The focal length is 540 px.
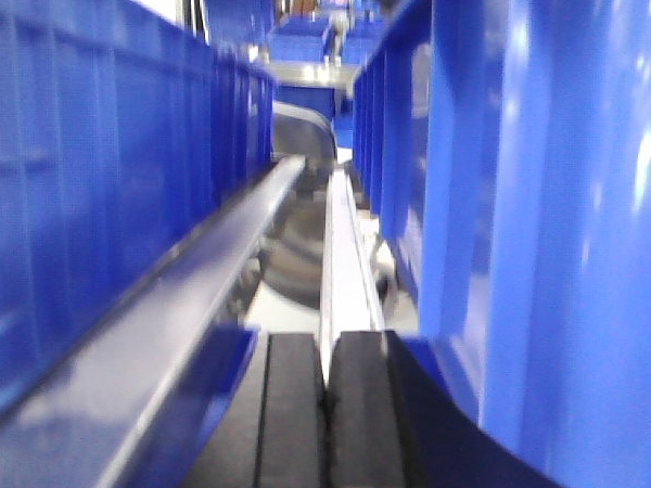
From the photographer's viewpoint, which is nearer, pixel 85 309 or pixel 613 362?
pixel 613 362

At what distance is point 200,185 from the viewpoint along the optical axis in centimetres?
47.1

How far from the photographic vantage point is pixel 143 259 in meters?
0.341

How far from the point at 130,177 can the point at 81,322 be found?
0.302 feet

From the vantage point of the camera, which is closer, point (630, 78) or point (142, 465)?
point (630, 78)

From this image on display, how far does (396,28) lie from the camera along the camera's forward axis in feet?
0.989

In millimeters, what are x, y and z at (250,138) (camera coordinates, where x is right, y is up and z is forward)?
(-100, 141, 707)

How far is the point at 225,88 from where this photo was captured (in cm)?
55.6

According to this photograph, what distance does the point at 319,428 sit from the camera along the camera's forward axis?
0.081 m

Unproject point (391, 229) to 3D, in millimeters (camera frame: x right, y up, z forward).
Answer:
(48, 11, 391)

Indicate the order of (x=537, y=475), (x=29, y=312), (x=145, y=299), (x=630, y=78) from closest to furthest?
(x=537, y=475)
(x=630, y=78)
(x=29, y=312)
(x=145, y=299)

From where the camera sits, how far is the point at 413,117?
30.2 cm

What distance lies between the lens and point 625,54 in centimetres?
10.1

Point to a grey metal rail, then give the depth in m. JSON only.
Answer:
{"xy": [192, 293], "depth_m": 0.300}

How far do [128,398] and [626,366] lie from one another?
0.563 ft

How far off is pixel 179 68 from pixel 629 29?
351 mm

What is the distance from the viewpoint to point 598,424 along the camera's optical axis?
0.403ft

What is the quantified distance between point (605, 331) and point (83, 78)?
9.38 inches

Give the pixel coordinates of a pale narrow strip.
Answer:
(343, 249)
